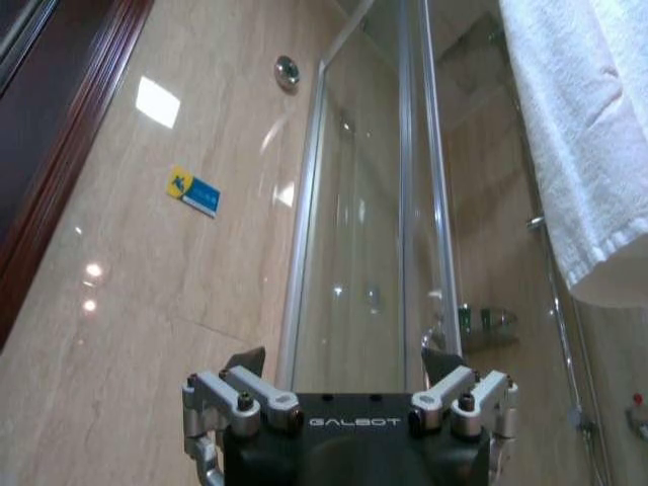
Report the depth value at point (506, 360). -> 120.9cm
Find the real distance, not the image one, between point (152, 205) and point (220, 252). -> 16.6cm
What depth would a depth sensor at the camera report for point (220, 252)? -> 79.8cm
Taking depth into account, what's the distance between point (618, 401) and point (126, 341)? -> 126.3cm
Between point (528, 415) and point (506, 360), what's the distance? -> 15.6cm
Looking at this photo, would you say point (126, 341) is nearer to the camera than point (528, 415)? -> yes
